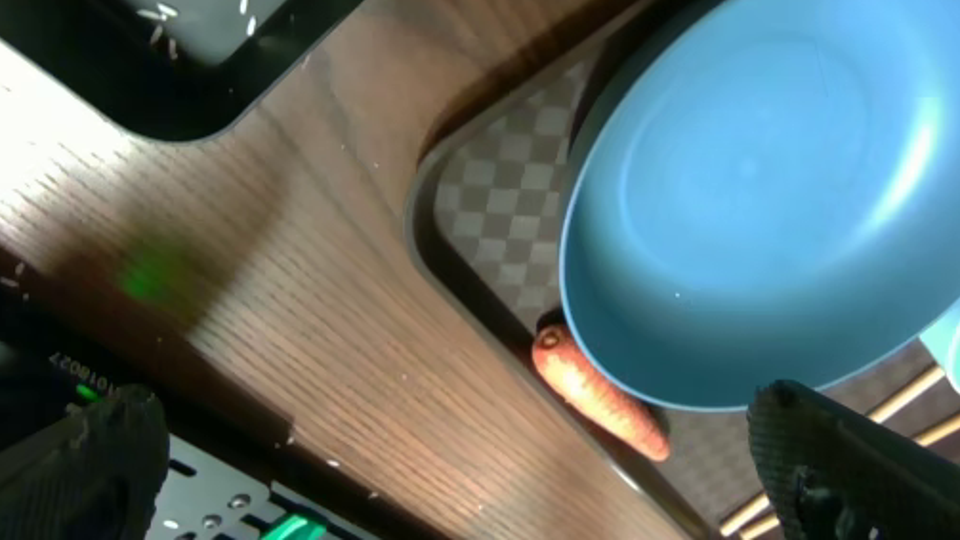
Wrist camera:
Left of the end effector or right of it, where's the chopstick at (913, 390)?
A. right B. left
A. right
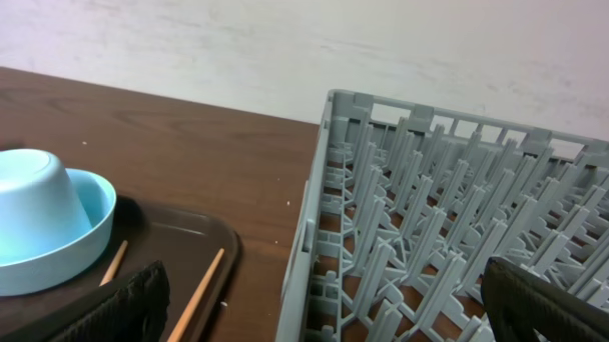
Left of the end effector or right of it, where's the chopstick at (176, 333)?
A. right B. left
B. left
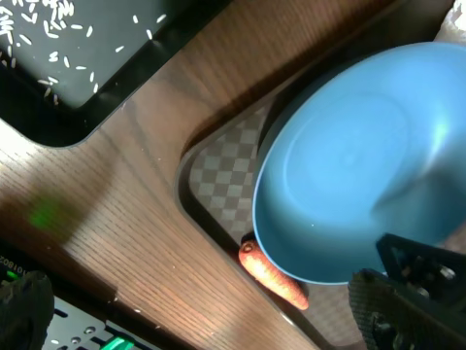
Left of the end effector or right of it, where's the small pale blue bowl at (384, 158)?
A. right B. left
A. right
